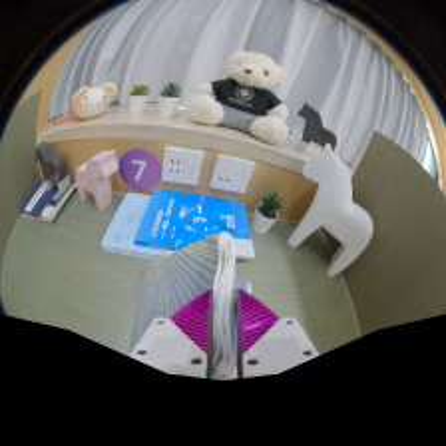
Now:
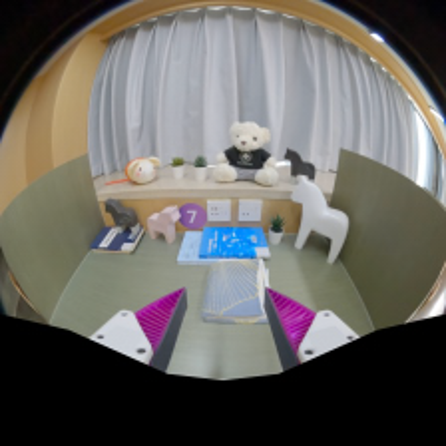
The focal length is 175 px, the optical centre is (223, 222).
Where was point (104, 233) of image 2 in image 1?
[34, 191]
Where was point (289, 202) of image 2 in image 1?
[297, 176]
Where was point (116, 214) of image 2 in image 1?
[44, 162]
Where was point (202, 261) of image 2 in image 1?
[139, 252]
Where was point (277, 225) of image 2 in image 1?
[271, 208]
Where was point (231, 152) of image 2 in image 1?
[224, 85]
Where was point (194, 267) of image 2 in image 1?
[126, 260]
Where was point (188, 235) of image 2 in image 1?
[128, 201]
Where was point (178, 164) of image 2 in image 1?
[139, 93]
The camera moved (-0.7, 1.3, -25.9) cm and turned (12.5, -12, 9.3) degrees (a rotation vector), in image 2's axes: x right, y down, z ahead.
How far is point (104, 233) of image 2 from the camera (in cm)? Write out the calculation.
Same point in image 1: (34, 191)
Lens distortion: too large to triangulate
Depth ~ 65.7 cm
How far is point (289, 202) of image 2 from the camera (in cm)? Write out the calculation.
Same point in image 1: (297, 176)
Lens distortion: too large to triangulate
Depth ~ 64.7 cm
